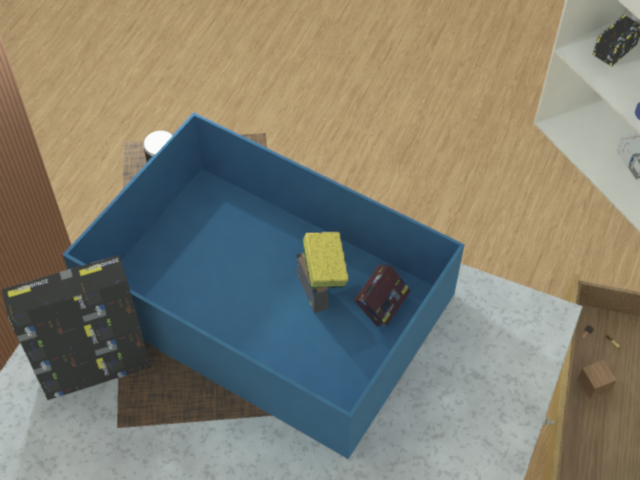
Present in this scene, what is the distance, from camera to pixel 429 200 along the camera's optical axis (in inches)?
120.77

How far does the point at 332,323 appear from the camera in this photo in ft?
6.48

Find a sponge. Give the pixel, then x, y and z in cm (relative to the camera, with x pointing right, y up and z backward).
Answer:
(325, 260), at (1.0, -3.8, -193.7)

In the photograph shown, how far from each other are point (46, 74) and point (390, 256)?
175.9 centimetres

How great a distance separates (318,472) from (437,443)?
0.22 meters

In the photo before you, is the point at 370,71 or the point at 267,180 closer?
the point at 267,180

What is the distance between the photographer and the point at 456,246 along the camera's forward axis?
74.27 inches

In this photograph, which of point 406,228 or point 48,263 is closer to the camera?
point 406,228

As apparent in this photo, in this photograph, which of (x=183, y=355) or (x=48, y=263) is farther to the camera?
(x=48, y=263)

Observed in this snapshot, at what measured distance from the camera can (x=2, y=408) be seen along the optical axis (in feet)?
6.17

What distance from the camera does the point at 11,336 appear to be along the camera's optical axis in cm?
260.2

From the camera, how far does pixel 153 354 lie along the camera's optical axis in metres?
1.94

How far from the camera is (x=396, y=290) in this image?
1.97 meters

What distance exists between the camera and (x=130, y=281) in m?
2.03

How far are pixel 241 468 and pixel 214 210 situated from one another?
22.02 inches

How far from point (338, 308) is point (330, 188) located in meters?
0.23

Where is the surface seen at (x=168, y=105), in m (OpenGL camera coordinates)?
(-0.476, 0.423, -3.279)

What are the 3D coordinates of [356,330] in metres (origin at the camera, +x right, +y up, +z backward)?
(0.069, -0.171, -1.968)
